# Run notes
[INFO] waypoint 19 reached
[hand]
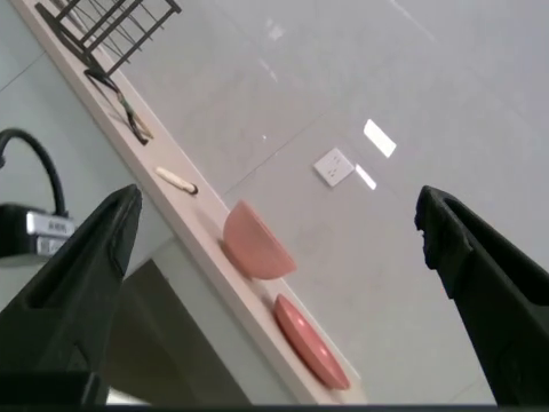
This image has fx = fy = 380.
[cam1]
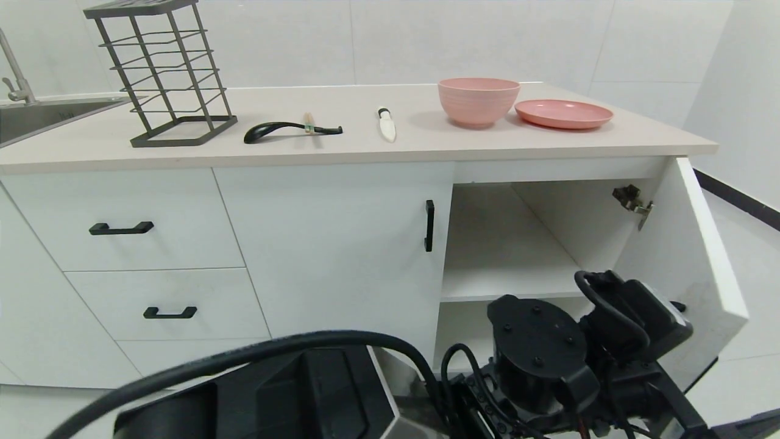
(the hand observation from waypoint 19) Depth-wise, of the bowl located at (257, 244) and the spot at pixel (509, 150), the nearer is the bowl located at (257, 244).
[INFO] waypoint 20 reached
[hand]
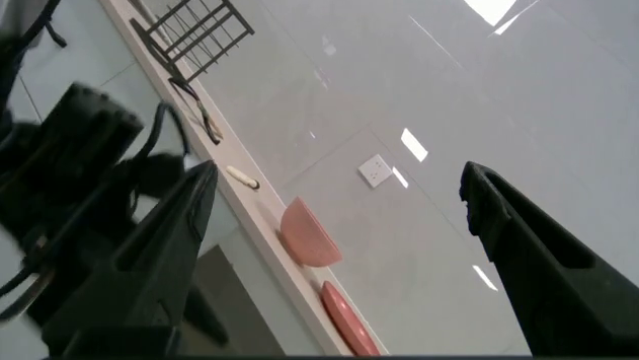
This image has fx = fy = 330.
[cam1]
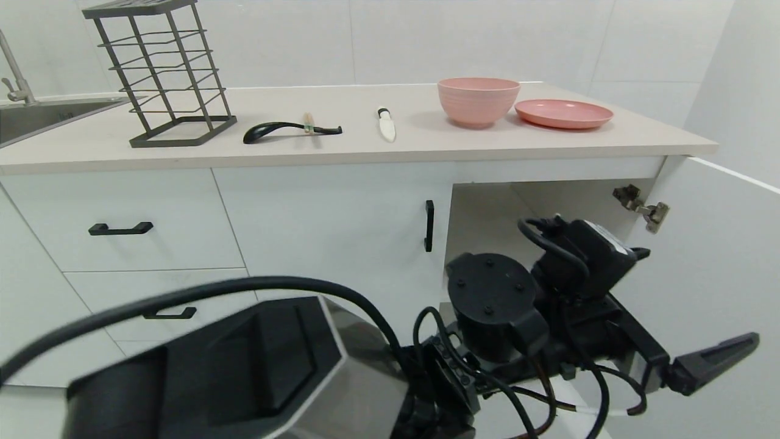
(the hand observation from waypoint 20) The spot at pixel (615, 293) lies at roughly 6.9 centimeters from the camera.
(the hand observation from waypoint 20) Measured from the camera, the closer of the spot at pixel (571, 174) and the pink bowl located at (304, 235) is the pink bowl located at (304, 235).
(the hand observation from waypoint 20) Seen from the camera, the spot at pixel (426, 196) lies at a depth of 106.0 centimeters.
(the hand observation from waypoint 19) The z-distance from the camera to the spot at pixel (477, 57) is 107.0 centimeters.
